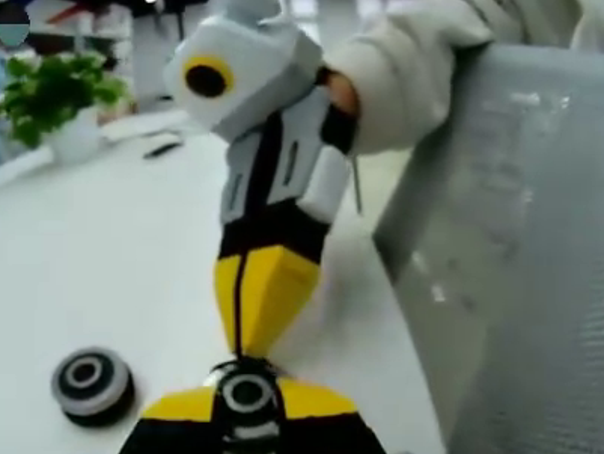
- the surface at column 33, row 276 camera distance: 0.208 meters
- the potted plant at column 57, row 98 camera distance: 0.527 meters
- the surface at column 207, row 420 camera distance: 0.076 meters
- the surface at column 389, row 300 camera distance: 0.203 meters
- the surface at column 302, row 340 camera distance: 0.172 meters
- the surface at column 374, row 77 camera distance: 0.199 meters
